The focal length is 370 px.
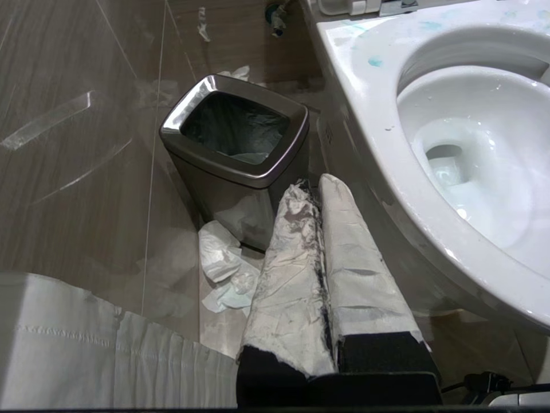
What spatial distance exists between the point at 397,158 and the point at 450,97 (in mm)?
254

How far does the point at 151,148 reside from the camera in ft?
2.061

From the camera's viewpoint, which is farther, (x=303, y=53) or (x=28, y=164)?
(x=303, y=53)

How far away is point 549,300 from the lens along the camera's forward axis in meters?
0.334

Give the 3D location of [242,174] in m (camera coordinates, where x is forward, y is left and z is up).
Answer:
(0.575, 0.050, 0.050)

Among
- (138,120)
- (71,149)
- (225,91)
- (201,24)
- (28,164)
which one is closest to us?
(28,164)

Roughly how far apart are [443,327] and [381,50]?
53.4 cm

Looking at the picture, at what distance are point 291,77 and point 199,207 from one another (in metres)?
0.550

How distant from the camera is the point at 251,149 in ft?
2.533

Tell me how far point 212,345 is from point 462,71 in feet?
2.152

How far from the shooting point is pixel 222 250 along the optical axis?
81.1 centimetres

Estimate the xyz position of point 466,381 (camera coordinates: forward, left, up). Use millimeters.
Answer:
(586, -306, -279)

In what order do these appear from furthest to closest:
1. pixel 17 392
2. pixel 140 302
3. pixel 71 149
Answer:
pixel 140 302 > pixel 71 149 > pixel 17 392

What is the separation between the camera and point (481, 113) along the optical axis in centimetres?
60.6

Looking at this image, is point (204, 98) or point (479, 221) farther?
point (204, 98)

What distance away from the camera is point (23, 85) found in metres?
0.332

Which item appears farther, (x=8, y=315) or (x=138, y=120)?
(x=138, y=120)

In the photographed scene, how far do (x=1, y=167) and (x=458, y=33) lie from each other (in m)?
0.568

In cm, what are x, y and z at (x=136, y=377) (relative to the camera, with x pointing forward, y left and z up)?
(24.4, 9.1, -11.3)

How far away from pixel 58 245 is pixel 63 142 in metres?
0.107

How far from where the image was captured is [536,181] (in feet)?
1.790

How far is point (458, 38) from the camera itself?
527 millimetres

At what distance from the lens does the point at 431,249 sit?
14.76 inches
